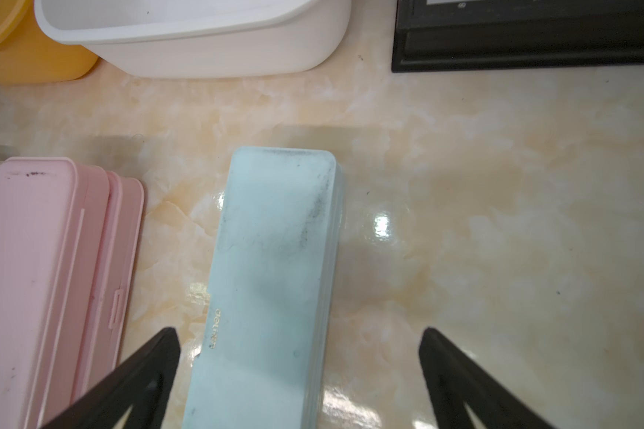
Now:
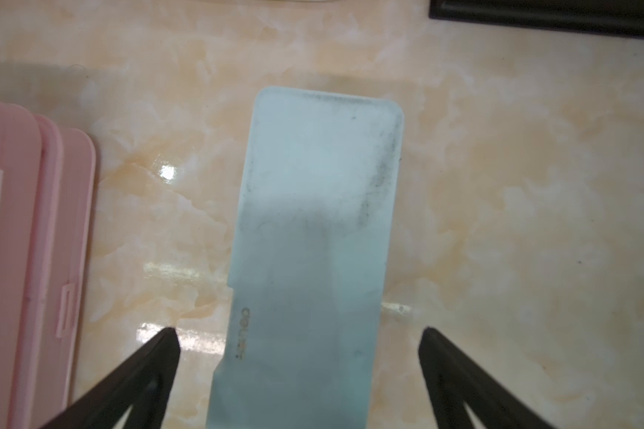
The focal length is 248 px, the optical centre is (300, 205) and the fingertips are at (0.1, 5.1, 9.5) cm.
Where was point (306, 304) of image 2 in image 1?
[259, 309]
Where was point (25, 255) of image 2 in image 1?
[93, 266]
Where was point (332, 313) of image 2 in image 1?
[277, 317]
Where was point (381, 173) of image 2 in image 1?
[317, 207]
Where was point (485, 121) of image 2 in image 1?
[447, 156]
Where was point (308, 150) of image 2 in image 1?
[265, 191]
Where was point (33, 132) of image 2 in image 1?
[104, 183]
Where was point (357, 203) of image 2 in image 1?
[299, 230]
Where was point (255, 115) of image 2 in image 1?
[231, 167]
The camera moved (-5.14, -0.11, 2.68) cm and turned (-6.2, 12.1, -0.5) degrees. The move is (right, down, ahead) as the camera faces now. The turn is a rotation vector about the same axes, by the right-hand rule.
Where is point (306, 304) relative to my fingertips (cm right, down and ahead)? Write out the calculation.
Match in image 1: (259, 309)
Lens distortion: small
Corrected for the turn = (259, 309) rotated by (6.2, -12.1, 0.5) degrees = (204, 283)
Shift in x = 204 - 306 = -102 px
Pixels from centre = 204 - 300 = -96 px
Depth = (focal length × move right - pixels from centre × move ahead) / shift = (248 × (-5.14) - (-96) × 2.68) / (-102) = (-1274.72 - (-257.28)) / (-102) = -1017.44 / (-102) = 10.0 cm
Right of the camera ≈ 0.2 cm
Down from the camera ≈ 3.7 cm
From the fingertips = (right, down, depth) - fingertips = (0.2, 3.7, 10.0) - (0.1, 5.1, 9.5) = (0.1, -1.4, 0.5) cm
Is that point where the fingertips would close? maybe
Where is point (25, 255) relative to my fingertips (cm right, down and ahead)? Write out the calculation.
Match in image 1: (93, 266)
Lens distortion: small
Corrected for the turn = (93, 266) rotated by (6.2, -12.1, 0.5) degrees = (-10, 247)
Shift in x = -10 - 25 = -35 px
Pixels from centre = -10 - 300 = -310 px
Depth = (focal length × move right - pixels from centre × move ahead) / shift = (248 × (-5.14) - (-310) × 2.68) / (-35) = (-1274.72 - (-830.8)) / (-35) = -443.92 / (-35) = 12.7 cm
Right of the camera ≈ -14.1 cm
Down from the camera ≈ 2.3 cm
From the fingertips = (right, down, depth) - fingertips = (-14.1, 2.3, 12.7) - (0.1, 5.1, 9.5) = (-14.2, -2.8, 3.2) cm
Is that point where the fingertips would close? no
